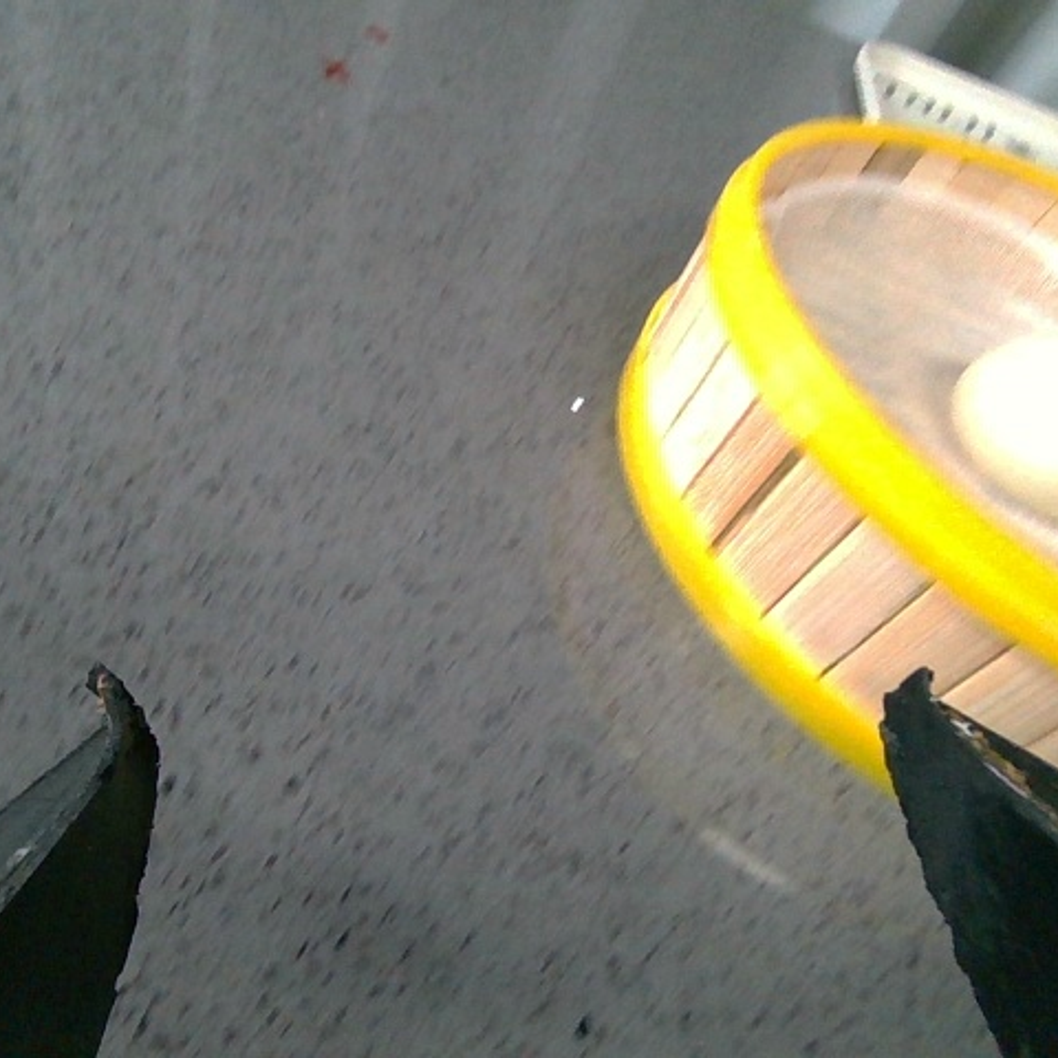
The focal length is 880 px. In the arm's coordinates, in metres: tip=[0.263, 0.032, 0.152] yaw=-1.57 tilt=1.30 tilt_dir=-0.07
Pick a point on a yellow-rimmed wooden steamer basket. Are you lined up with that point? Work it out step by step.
Yellow-rimmed wooden steamer basket: at (816, 508)
Where the gripper would land if it went straight down: (372, 923)
Gap right in the picture ≈ 0.077 m
Gap up in the picture ≈ 0.075 m
Picture right, in the arm's axes = (cos(yaw), sin(yaw)) = (cos(-1.57), sin(-1.57)) = (0.001, -1.000)
Picture up, in the arm's axes = (-sin(yaw), cos(yaw)) = (1.000, 0.001)
Move = gap right × picture right + gap up × picture up = 0.077 × (0.001, -1.000) + 0.075 × (1.000, 0.001) = (0.075, -0.077) m
Target = tip + move = (0.263, 0.032) + (0.075, -0.077) = (0.338, -0.045) m
Distance to move = √(0.075² + (-0.077)²) = 0.107 m
Lined up (within 0.02 m)? 0.107 ≥ 0.02, so no
